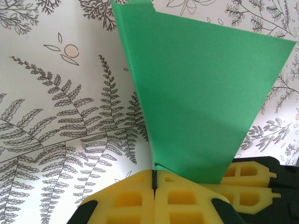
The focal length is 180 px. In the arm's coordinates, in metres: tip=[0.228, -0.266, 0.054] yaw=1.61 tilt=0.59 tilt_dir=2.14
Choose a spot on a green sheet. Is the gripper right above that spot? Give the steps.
Green sheet: pixel (200, 93)
Spot straight below the gripper: (125, 152)
Error right in the picture: about 0.025 m
Error up in the picture: about 0.043 m
Picture right, in the arm's axes = (cos(yaw), sin(yaw)) = (cos(1.61), sin(1.61)) = (-0.039, 0.999)
Picture up, in the arm's axes = (-sin(yaw), cos(yaw)) = (-0.999, -0.039)
Move = error right * picture right + error up * picture up = 0.025 * (-0.039, 0.999) + 0.043 * (-0.999, -0.039) = (-0.044, 0.023) m
Target = tip + move = (0.228, -0.266) + (-0.044, 0.023) = (0.184, -0.243) m
Length of the move = sqrt((-0.044)^2 + 0.023^2) = 0.050 m
Lined up (within 0.02 m)? 0.050 >= 0.02, so no
